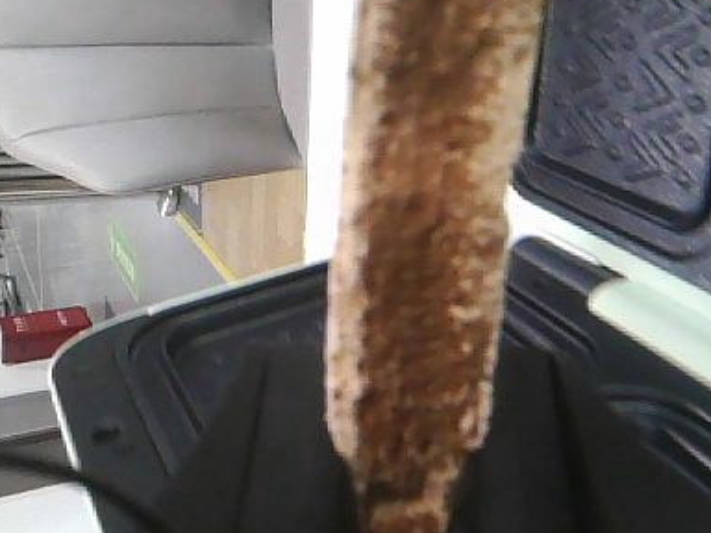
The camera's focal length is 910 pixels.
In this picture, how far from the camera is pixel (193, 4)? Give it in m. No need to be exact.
1.44m from the camera.
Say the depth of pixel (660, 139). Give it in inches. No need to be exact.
11in.
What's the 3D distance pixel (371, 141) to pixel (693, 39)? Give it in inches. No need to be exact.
My estimate is 9in.
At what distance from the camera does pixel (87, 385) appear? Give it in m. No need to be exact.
Roughly 0.28m.
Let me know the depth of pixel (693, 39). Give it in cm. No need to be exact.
That's 27cm.
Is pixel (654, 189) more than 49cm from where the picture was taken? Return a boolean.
false
